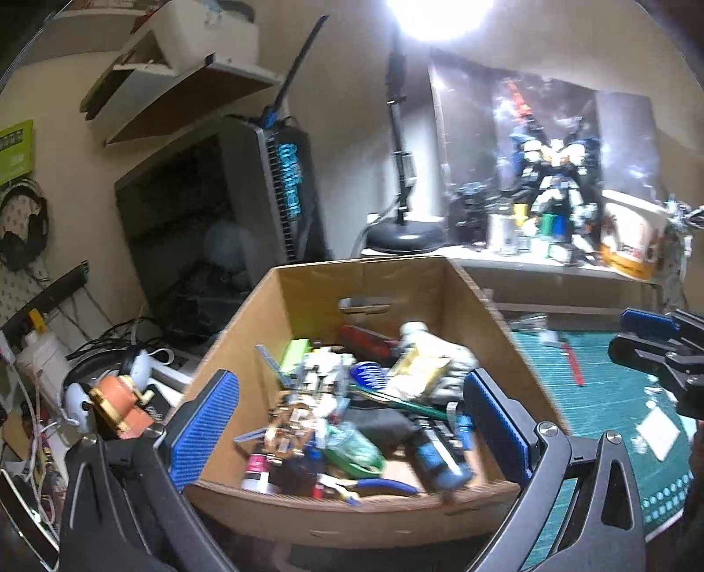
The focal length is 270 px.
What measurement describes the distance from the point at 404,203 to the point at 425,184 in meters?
0.105

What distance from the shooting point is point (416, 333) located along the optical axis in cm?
38.9

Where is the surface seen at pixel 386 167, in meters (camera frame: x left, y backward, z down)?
(-0.077, -0.552, -0.282)

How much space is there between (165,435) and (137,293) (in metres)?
0.827

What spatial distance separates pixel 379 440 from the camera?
257mm

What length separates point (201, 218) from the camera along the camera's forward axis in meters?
0.415

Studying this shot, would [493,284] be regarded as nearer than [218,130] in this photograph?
No

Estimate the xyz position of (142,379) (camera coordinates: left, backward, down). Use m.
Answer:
(0.356, -0.347, 0.144)

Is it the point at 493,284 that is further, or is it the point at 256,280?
the point at 493,284

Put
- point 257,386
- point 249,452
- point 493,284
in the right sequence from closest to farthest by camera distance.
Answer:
point 249,452 → point 257,386 → point 493,284

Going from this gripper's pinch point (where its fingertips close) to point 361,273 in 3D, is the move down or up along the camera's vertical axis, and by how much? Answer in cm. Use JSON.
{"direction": "up", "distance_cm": 6.7}

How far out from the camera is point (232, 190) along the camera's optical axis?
371mm

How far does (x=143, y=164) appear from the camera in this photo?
38.6cm

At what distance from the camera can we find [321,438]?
222 millimetres

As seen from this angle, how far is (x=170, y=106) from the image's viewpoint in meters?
0.376

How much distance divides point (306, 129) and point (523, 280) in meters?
0.571

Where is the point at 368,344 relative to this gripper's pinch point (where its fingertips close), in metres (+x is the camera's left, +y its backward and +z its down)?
(-0.025, -0.254, 0.035)

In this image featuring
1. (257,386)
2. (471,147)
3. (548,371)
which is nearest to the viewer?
(257,386)

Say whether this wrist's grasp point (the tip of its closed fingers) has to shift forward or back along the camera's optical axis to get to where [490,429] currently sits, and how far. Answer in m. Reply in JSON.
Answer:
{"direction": "back", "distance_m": 0.050}

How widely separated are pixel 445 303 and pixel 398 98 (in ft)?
1.240

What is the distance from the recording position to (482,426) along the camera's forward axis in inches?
3.41

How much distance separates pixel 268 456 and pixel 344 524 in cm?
14.5

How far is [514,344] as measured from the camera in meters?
0.192

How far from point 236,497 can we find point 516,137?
61.3 centimetres

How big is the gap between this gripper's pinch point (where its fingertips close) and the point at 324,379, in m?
0.167

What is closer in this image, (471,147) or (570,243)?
(570,243)

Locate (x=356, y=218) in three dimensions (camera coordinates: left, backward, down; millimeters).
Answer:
(-12, -618, -178)
